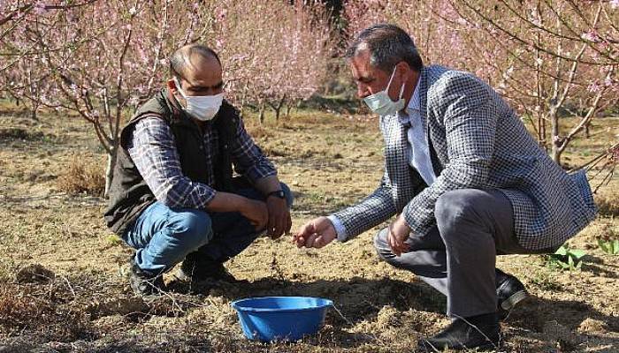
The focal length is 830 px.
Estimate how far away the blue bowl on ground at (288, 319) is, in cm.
302.7
